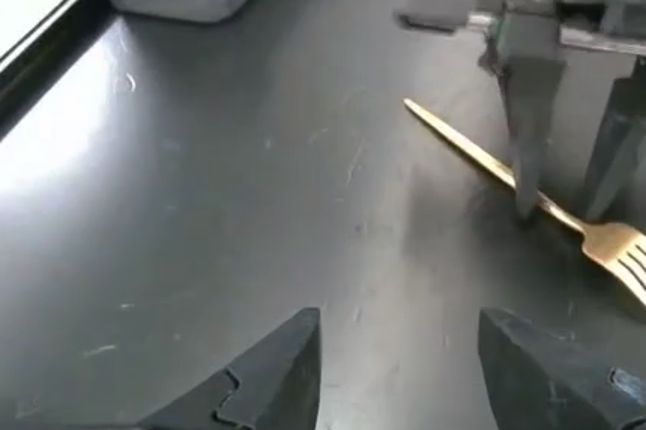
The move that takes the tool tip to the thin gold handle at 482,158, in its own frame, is 5.7 cm right, 1.0 cm up and 16.6 cm forward.
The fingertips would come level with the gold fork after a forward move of 10.0 cm.
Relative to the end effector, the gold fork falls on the right.
